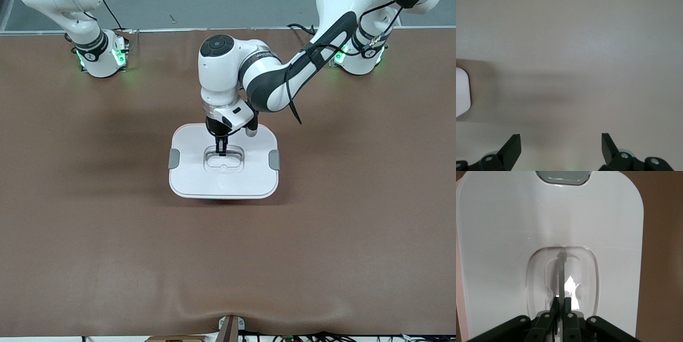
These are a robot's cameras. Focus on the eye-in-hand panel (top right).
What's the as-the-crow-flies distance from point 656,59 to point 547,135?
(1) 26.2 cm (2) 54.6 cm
(2)
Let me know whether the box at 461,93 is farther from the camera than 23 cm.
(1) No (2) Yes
(2)
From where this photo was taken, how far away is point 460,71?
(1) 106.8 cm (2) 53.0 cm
(2)
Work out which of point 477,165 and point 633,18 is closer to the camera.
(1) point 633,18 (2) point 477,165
(2)
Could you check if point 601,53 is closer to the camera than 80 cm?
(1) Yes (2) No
(1)
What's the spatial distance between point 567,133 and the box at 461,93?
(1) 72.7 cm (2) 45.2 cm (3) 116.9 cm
(2)
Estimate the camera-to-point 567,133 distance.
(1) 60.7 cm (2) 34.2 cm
(1)
